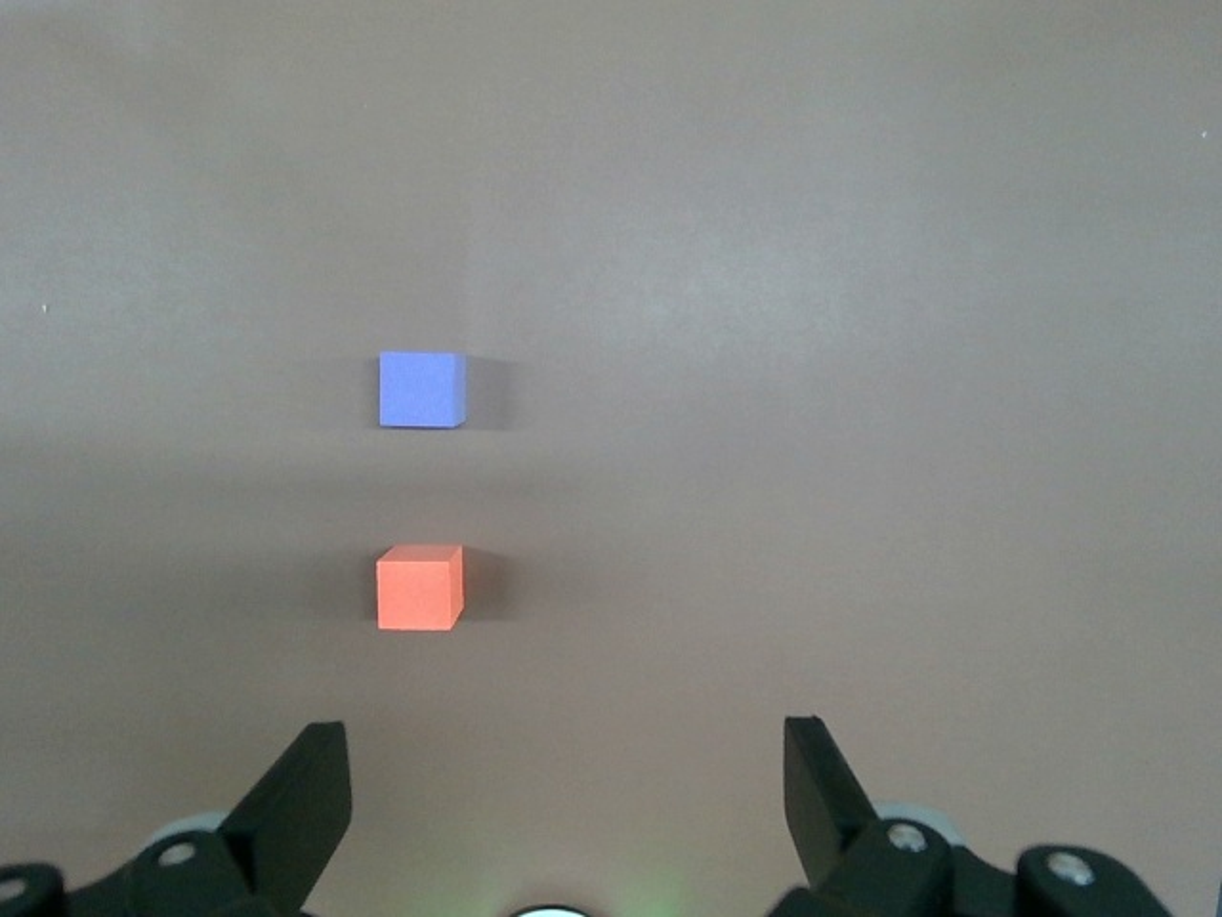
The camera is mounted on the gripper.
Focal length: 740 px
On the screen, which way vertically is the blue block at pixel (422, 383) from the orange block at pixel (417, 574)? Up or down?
up
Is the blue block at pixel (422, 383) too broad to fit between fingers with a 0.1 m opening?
no
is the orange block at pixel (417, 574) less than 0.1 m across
yes
